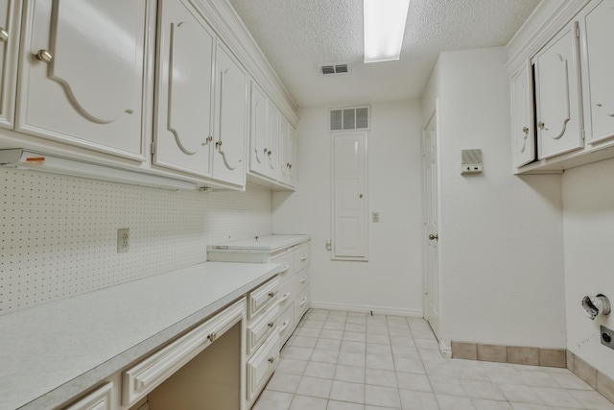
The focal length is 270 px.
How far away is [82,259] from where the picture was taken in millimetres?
1146

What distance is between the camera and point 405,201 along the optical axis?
3.15m

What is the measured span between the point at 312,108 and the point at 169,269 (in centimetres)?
261

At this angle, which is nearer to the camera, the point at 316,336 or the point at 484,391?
the point at 484,391

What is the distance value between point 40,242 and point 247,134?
1.34 m

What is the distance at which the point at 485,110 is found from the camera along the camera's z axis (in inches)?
86.1

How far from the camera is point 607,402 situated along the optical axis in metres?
1.60

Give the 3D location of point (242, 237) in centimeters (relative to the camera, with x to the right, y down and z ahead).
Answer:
(-63, 32, 258)

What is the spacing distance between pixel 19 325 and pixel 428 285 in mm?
2998

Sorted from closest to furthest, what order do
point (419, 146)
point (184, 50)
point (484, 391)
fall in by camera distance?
point (184, 50) → point (484, 391) → point (419, 146)

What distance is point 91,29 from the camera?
862 mm

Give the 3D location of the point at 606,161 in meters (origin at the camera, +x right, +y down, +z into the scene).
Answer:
(1.85, -0.27, 1.64)

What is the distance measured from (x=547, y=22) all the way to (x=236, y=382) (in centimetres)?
282

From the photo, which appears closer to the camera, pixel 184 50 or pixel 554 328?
pixel 184 50

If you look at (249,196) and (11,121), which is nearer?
(11,121)

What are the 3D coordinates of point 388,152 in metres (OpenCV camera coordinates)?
(0.98, -0.64, 3.21)

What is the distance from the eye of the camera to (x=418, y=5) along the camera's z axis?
5.75 ft

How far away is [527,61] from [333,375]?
2.65 metres

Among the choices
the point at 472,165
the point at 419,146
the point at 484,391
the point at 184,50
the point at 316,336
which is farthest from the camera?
the point at 419,146

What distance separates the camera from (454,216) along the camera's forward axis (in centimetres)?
221

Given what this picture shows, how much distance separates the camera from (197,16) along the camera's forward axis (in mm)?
1397

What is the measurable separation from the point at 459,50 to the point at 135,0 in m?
2.33

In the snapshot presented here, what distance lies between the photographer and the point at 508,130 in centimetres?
214
